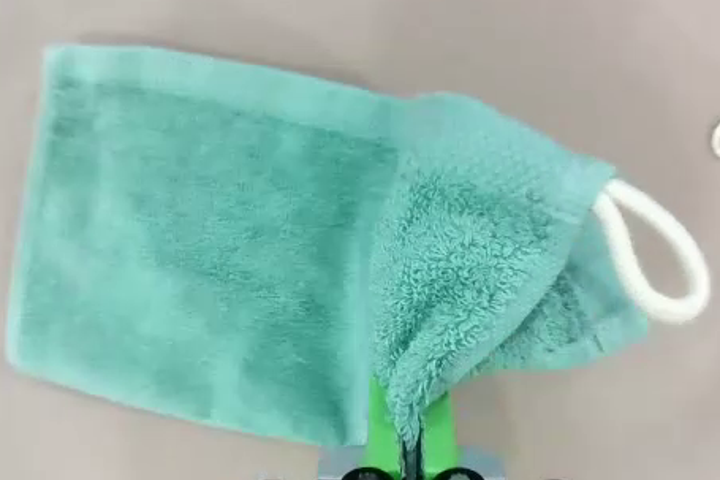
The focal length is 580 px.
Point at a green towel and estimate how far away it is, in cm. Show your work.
Location: (252, 238)
Edges: (307, 441), (361, 91)
Apparent size = √((361 − 307)² + (441 − 91)²) = 354 px
Actual size ≈ 17.7 cm
Distance = focal length × actual size ÷ apparent size = 580 × 17.7 ÷ 354 = 29.0 cm
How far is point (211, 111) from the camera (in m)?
0.261
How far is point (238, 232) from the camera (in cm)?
26.9
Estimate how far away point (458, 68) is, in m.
0.276
